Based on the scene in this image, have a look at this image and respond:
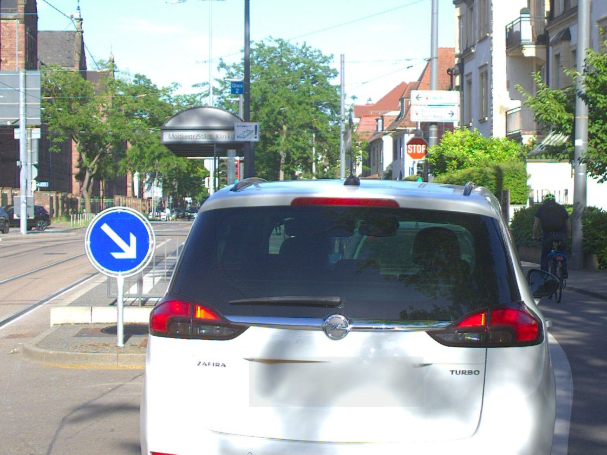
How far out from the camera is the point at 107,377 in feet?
45.1

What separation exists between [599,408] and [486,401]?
615 centimetres

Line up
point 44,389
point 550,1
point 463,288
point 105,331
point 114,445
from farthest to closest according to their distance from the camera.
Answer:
point 550,1 → point 105,331 → point 44,389 → point 114,445 → point 463,288

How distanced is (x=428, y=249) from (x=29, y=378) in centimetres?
855

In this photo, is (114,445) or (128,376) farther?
(128,376)

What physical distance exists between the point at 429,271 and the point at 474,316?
0.85ft

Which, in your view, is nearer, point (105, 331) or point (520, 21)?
point (105, 331)

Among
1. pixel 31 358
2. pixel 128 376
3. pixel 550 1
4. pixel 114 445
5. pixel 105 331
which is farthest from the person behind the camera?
pixel 550 1

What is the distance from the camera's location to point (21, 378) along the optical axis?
13613 mm

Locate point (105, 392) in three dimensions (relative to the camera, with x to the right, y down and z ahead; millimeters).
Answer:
(-1587, 1313, 12754)

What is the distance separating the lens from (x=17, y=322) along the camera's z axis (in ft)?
64.9

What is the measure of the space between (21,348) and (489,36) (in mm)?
56738

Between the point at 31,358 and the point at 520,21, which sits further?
the point at 520,21

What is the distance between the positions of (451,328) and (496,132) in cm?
6392

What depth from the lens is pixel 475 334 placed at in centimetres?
635

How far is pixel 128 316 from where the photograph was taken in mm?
17800

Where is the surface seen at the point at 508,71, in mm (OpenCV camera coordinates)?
(8618, -6505, 66750)

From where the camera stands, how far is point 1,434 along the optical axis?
1059 centimetres

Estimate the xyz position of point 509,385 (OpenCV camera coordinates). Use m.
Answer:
(0.83, 0.63, 6.40)

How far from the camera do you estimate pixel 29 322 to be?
20.1m

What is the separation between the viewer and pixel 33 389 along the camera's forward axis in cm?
1298

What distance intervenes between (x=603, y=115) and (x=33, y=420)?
25.4m

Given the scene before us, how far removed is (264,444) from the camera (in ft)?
21.2
